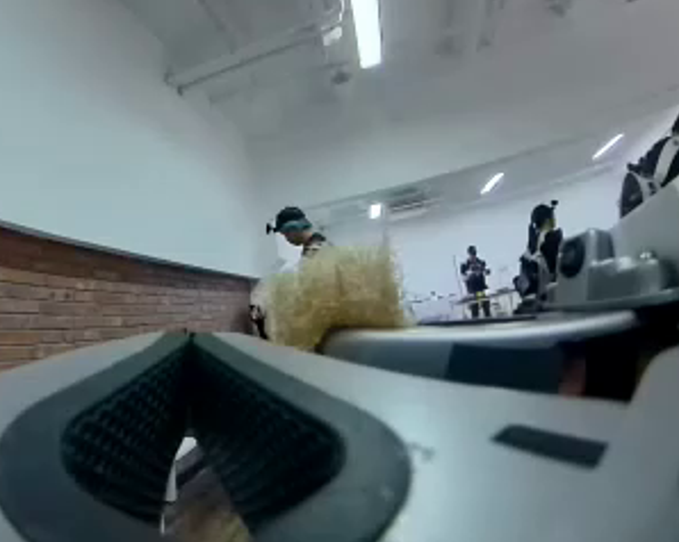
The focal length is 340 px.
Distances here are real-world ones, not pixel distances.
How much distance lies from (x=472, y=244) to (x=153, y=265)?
15.633ft

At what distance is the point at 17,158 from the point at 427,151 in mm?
3858

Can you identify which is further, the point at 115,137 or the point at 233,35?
the point at 233,35

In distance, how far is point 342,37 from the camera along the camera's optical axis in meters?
2.33

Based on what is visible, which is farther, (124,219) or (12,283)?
(124,219)

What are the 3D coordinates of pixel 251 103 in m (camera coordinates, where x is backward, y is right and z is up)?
(-3.230, -0.816, 1.714)

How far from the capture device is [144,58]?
172.3cm

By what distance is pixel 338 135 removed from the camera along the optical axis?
152.03 inches

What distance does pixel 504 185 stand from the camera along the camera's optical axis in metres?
5.47

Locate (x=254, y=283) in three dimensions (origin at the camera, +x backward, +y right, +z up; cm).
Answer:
(-381.2, -90.5, -15.8)

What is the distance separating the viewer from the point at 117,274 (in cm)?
158.9

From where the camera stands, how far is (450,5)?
291.2cm

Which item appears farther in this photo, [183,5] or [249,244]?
[249,244]

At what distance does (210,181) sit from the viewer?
2642 mm

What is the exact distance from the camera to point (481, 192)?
18.014 ft

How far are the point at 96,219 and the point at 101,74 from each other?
0.83 meters

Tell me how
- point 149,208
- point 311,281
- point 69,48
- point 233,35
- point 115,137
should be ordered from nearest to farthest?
point 311,281 < point 69,48 < point 115,137 < point 149,208 < point 233,35

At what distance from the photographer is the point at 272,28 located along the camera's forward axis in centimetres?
247.8

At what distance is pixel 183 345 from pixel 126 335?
6.214 feet

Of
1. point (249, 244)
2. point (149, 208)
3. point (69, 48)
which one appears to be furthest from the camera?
point (249, 244)

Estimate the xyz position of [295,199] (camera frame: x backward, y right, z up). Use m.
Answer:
(-3.893, -0.471, 0.792)

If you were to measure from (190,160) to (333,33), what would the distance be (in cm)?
141.7

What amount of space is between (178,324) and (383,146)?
9.482ft
